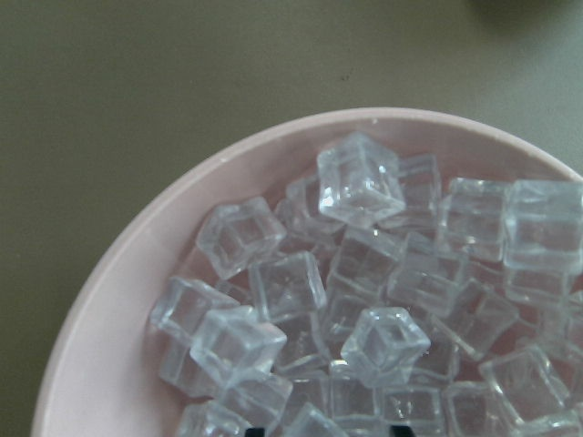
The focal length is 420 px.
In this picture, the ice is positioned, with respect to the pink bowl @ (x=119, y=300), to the right.
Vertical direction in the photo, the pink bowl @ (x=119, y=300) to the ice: up.
